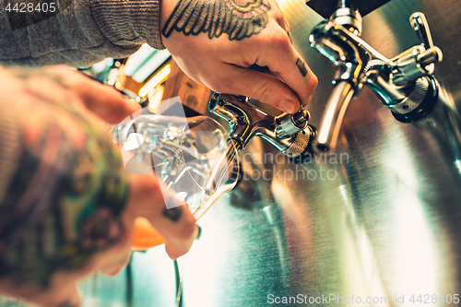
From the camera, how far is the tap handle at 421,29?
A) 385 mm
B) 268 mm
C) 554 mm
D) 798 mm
B
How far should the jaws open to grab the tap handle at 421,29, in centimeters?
1.2 cm.
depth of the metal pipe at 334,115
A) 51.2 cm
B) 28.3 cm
B
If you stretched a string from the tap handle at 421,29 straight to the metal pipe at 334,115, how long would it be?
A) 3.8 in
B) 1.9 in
A
